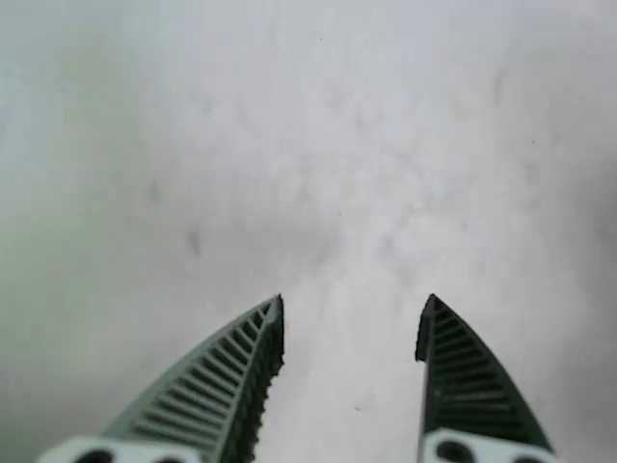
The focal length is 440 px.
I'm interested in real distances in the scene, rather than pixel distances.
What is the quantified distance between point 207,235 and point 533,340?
0.391ft

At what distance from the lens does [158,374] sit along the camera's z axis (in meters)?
0.157

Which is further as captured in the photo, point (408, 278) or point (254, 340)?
point (408, 278)

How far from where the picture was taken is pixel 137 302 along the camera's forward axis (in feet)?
0.524

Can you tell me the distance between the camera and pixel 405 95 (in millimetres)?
158

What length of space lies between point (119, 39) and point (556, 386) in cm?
20.0

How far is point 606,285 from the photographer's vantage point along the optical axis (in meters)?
0.150

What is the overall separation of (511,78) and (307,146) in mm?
76

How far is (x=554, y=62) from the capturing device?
0.507 ft

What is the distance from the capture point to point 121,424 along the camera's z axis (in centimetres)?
8.2

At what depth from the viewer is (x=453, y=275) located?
0.503ft

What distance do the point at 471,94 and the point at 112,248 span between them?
141mm

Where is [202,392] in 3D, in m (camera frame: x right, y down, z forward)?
(-0.020, 0.034, 0.091)

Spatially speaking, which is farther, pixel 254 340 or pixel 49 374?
pixel 49 374

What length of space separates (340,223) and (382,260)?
0.020m

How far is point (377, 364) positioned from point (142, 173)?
109 millimetres

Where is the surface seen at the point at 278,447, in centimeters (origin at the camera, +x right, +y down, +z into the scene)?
(-0.7, 7.6, 15.2)

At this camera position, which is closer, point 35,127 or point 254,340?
point 254,340

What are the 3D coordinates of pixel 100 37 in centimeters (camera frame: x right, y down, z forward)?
(-7.5, -7.2, 16.7)

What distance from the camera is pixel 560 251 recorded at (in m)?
0.152

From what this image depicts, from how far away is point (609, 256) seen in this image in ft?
0.493
